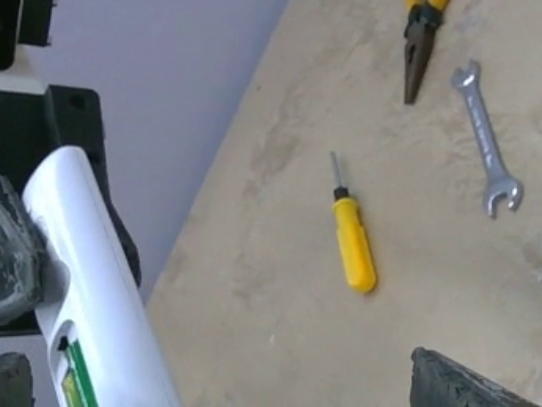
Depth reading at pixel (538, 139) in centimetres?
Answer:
40.9 centimetres
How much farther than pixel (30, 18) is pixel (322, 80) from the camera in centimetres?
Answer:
37.1 centimetres
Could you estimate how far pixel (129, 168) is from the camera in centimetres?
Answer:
79.9 centimetres
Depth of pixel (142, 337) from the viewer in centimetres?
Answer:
17.1 centimetres
